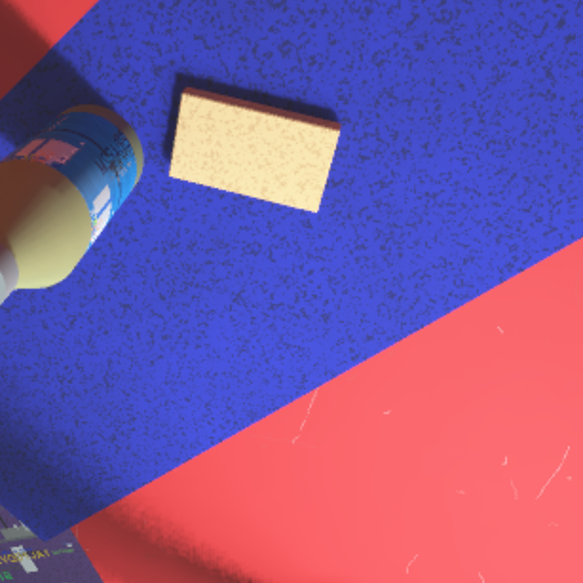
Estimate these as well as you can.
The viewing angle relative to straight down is 30°.
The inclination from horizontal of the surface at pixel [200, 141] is 0°.
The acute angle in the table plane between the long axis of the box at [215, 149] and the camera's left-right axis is 13°.
